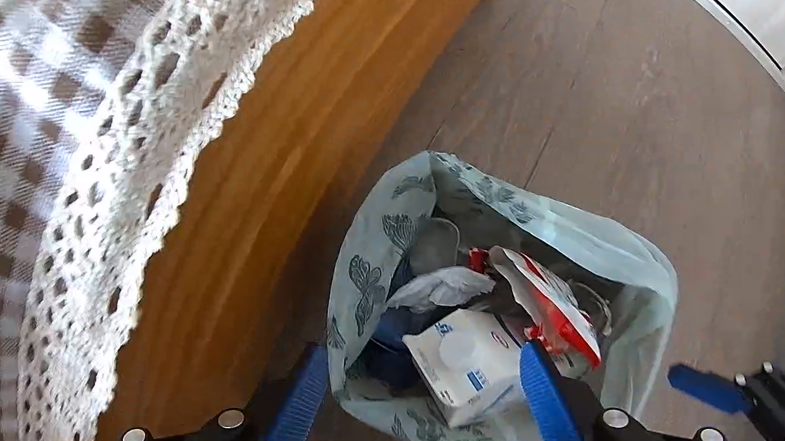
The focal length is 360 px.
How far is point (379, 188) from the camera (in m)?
0.225
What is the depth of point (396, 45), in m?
0.239
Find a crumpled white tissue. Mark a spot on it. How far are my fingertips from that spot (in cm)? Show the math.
Where the fingertips would meet: pixel (420, 351), depth ≈ 13.1 cm
Crumpled white tissue: pixel (439, 285), depth ≈ 29.9 cm
Ahead = object depth − fingertip depth = 29.9 − 13.1 = 16.8 cm
Right of the fingertips ≈ 1.5 cm
Down from the fingertips ≈ -1.1 cm
Straight-line distance = √(ahead² + right² + down²) = √(16.8² + 1.5² + (-1.1)²) = 16.9 cm
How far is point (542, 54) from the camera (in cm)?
48.9
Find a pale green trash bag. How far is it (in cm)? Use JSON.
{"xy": [632, 268], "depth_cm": 24.7}
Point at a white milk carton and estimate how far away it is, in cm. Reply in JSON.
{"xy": [462, 367], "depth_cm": 24.6}
